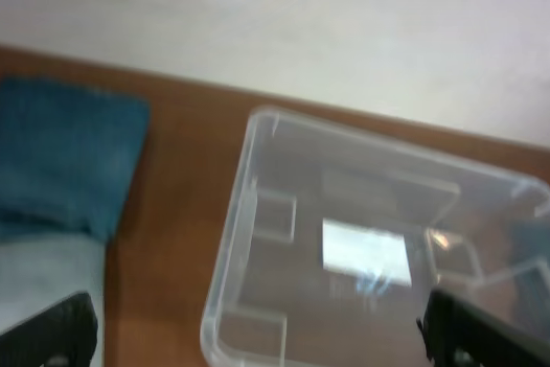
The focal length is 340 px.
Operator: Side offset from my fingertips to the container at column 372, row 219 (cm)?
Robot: Right: 15.9 cm.
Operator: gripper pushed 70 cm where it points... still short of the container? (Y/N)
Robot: N.
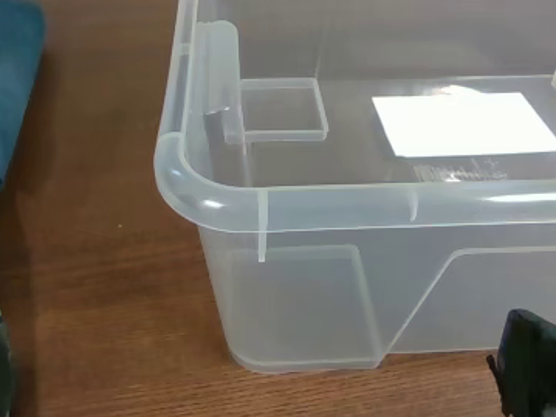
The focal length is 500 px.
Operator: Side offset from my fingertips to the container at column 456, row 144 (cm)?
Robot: Right: 14.1 cm.
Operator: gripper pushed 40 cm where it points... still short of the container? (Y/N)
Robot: N.
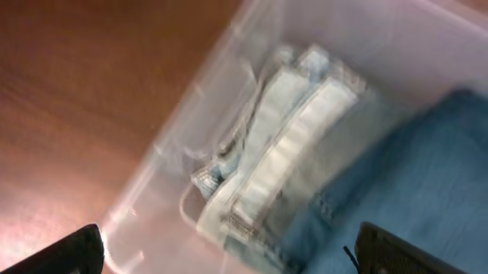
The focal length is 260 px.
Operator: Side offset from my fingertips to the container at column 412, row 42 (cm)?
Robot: Right: 18.5 cm.
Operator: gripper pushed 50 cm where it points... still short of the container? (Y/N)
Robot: N.
